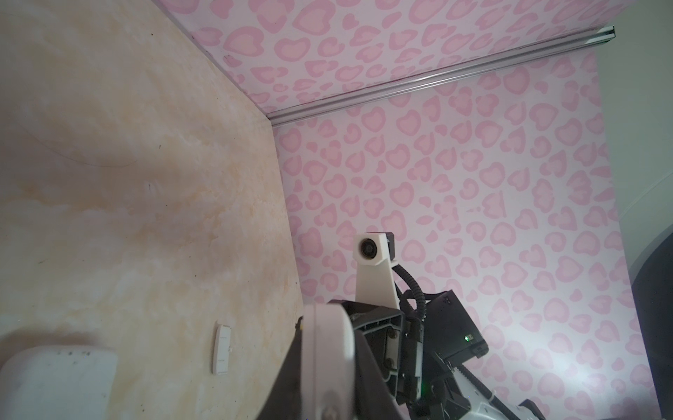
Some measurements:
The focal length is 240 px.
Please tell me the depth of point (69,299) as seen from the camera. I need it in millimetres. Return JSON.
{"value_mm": 152}

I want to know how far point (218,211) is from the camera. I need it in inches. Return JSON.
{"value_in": 13.4}

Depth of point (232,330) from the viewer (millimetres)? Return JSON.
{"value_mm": 322}

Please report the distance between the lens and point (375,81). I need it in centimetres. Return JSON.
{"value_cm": 66.8}

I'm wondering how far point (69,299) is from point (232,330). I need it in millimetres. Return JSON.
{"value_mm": 200}

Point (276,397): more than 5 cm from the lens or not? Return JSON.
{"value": true}

